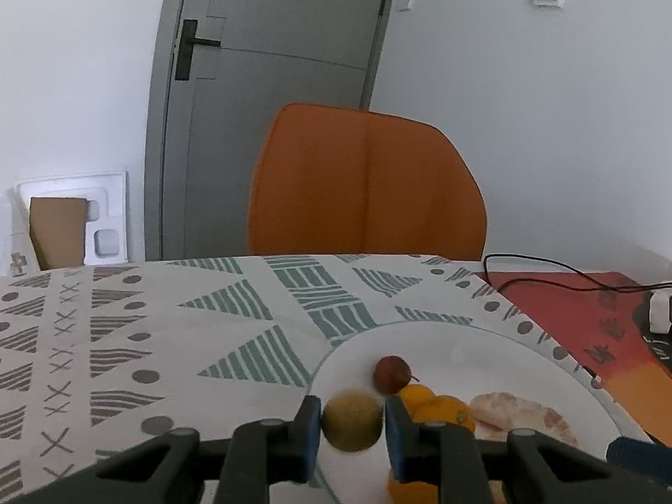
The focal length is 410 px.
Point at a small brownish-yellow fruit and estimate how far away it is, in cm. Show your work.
Location: (351, 416)
Endpoints: (352, 390), (352, 451)
Apparent size = 451 - 390 = 61 px
True size: about 2.2 cm
Distance from the camera = focal length * true size / apparent size = 410 * 2.2 / 61 = 14.8 cm
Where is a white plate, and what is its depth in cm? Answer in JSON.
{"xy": [463, 362], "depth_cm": 28.8}
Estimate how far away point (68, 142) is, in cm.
111.1
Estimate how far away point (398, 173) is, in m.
0.736
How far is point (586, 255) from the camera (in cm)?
82.6
